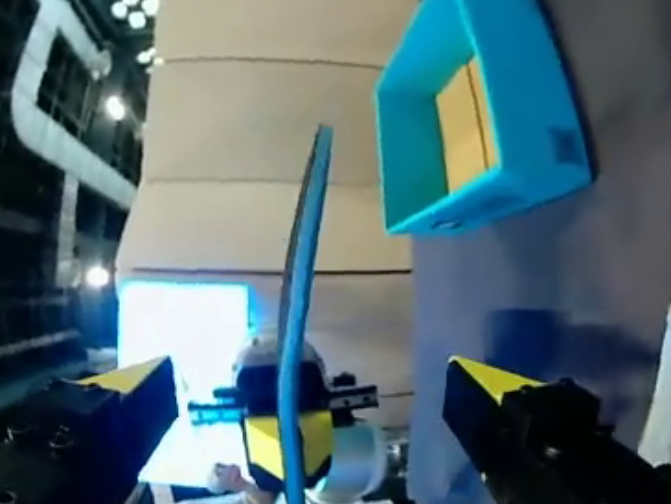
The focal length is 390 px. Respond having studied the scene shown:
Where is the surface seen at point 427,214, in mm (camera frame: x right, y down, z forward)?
(126, -50, 519)

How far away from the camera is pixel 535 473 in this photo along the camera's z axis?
63 millimetres

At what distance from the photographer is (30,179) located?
395.6cm

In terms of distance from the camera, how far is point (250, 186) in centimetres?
223.0

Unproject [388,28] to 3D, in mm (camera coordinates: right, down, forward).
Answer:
(379, -1485, 2273)

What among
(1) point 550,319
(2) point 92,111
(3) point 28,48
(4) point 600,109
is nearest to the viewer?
(4) point 600,109

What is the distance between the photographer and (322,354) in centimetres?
200.3

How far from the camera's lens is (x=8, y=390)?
3.55 meters

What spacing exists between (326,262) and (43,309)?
483.6cm

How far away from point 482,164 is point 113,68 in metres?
6.37

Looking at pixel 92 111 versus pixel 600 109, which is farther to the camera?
pixel 92 111

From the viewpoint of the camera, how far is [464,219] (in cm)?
56.8

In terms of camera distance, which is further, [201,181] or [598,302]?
[201,181]

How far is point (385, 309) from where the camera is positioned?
203.9 centimetres

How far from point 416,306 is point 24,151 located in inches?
208.88

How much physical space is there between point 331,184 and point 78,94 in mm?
4777

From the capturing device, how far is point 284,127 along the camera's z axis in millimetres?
2272
